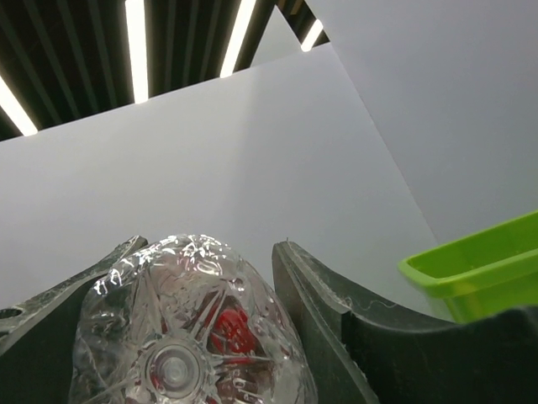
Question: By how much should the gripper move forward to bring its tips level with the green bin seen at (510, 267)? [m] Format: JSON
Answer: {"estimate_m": 0.11}

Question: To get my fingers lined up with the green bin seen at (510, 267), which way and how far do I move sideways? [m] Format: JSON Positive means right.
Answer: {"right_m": 0.30}

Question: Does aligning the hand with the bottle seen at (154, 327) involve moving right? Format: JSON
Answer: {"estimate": false}

